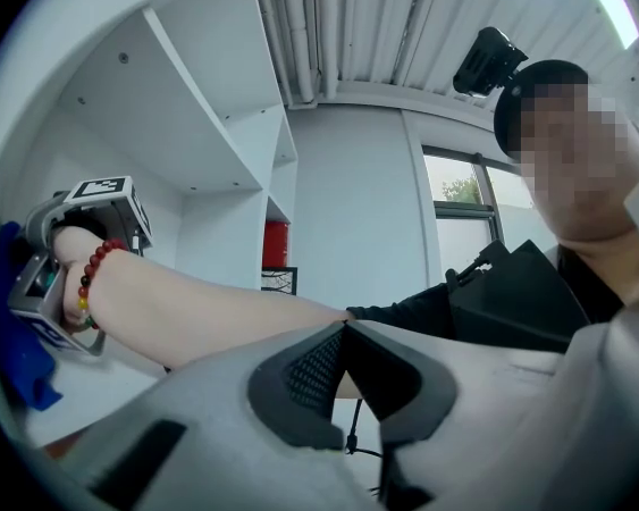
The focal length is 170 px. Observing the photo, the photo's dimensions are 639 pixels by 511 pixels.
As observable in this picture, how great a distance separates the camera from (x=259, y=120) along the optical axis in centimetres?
43.0

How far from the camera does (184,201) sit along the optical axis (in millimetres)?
391

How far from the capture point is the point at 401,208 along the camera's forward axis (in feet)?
3.27

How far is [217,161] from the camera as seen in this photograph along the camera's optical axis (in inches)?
10.71

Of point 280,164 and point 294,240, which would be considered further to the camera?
point 294,240

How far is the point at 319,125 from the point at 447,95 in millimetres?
1292

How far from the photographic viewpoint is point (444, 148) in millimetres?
1310

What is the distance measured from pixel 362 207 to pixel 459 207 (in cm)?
100.6

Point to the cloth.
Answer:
(18,351)

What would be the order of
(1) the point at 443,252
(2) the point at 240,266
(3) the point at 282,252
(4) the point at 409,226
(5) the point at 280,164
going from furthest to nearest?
1. (1) the point at 443,252
2. (4) the point at 409,226
3. (5) the point at 280,164
4. (3) the point at 282,252
5. (2) the point at 240,266

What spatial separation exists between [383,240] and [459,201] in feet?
3.53

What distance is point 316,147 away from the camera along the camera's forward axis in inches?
42.86

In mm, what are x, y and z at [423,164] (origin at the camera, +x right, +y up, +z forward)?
(758, 668, 1013)

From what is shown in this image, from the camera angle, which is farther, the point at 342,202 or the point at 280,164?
the point at 342,202

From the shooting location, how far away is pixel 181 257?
396mm

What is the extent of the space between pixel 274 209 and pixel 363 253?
2.055 feet

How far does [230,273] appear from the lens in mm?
384

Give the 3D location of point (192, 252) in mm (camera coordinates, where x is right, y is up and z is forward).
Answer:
(-326, 2, 394)
